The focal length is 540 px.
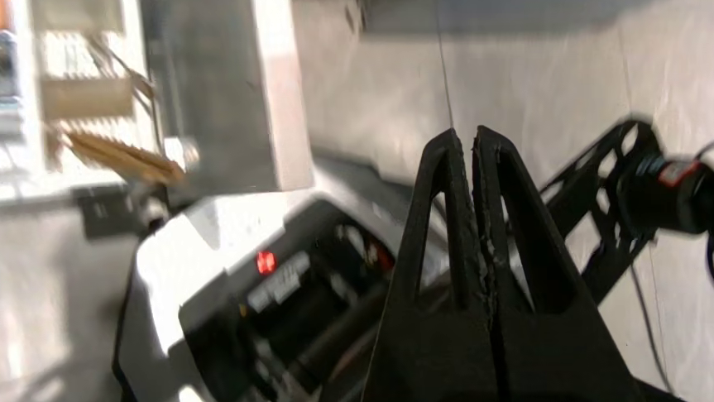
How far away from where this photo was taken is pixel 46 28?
0.435m

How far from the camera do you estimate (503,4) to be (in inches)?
37.97

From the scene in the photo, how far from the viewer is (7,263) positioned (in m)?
0.890

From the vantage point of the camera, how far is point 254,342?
0.848 meters

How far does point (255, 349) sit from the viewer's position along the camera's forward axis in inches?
33.42

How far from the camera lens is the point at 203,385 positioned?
822 mm
